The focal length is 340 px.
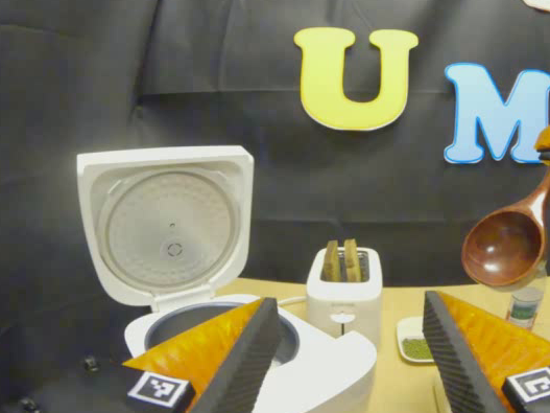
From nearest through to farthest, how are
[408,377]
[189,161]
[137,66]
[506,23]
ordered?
[189,161]
[408,377]
[506,23]
[137,66]

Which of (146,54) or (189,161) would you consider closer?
(189,161)

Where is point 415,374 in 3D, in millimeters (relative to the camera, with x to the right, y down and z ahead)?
(231, 364, 502)

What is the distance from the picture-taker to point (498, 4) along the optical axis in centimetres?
66.5

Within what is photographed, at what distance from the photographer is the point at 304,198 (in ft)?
3.091

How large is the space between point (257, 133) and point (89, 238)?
2.118 ft

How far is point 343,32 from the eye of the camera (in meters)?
0.815

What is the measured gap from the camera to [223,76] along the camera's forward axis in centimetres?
91.6

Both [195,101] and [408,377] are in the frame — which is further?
[195,101]

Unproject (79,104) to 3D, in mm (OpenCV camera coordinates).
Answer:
(-564, -285, 777)

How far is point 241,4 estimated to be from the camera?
862 mm

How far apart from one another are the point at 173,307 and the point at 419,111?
0.807m

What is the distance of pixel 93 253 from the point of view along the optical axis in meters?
0.397

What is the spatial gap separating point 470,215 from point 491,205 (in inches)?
2.96

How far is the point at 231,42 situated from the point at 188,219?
702 mm

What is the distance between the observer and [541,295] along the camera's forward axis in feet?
1.545

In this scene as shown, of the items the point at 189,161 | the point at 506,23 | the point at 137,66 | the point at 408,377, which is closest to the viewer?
the point at 189,161

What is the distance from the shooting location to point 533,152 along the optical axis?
74.3 cm

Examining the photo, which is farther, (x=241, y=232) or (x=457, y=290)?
(x=457, y=290)

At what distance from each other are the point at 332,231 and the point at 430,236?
28.9cm

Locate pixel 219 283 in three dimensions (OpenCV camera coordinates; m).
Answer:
(-0.100, 0.153, 0.563)

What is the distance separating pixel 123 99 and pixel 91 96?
0.401 feet

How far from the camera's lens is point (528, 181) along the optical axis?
2.568ft
